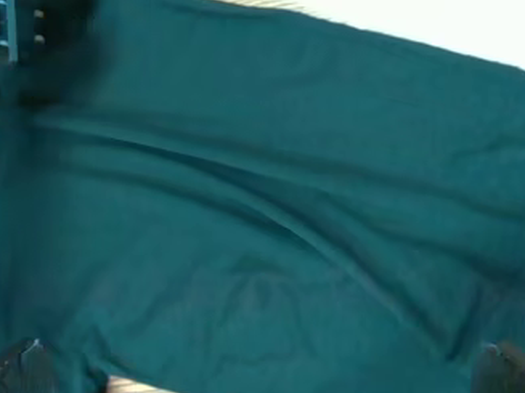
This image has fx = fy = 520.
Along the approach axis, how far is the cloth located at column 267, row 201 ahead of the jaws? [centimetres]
35.0 cm.
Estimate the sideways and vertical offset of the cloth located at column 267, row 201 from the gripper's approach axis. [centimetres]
Right 0.4 cm, down 14.5 cm.
